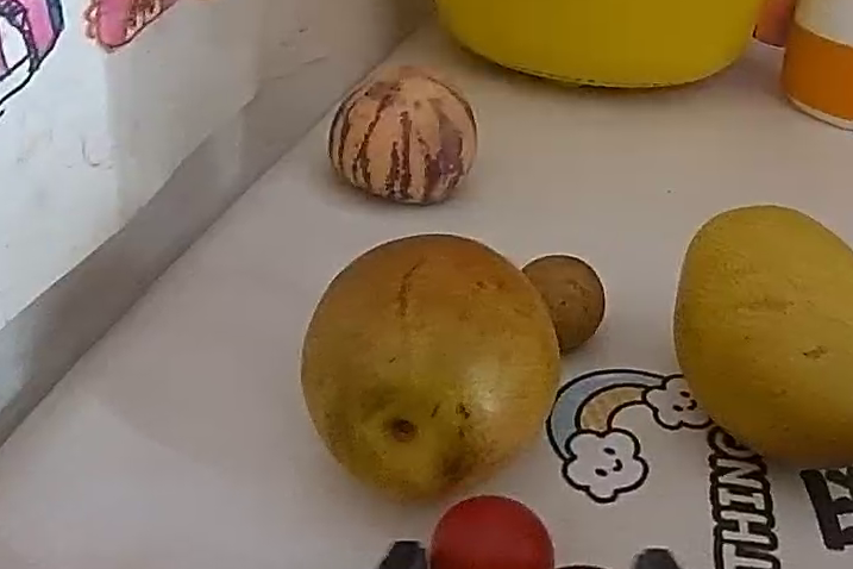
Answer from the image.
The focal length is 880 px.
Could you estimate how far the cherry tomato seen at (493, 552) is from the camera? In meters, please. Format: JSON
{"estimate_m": 0.157}

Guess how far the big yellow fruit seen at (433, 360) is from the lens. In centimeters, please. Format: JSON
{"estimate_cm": 16.4}

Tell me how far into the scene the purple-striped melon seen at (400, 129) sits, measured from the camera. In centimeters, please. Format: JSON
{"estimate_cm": 28.1}

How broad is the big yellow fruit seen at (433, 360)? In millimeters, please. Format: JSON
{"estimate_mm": 53}

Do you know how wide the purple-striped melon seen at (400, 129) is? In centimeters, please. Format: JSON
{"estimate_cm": 4.9}

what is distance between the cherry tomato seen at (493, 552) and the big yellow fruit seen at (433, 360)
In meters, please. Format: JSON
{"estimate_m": 0.037}

